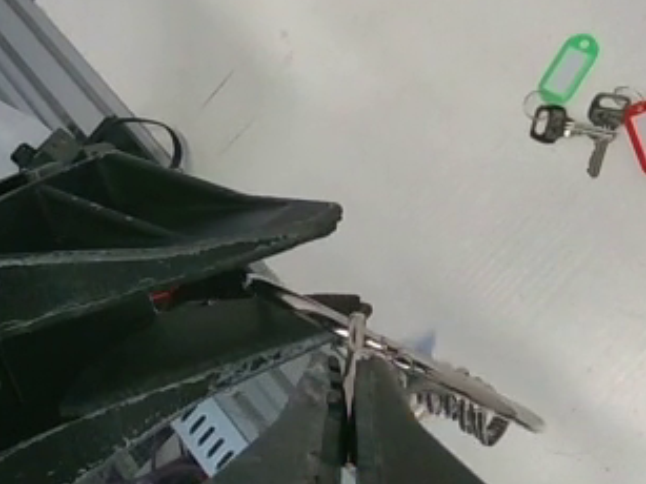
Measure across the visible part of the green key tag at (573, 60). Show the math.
True size: about 4.8 cm
Endpoints: (547, 102), (589, 37)
Apparent size = sqrt((589 - 547)^2 + (102 - 37)^2) = 77 px
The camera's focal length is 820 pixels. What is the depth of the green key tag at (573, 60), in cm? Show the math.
Depth = focal length * true size / apparent size = 820 * 4.8 / 77 = 51.1 cm
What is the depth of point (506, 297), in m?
0.499
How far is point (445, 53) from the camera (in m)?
0.541
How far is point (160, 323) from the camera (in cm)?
21.1
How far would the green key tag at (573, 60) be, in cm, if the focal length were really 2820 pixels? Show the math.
Depth = focal length * true size / apparent size = 2820 * 4.8 / 77 = 175.8 cm
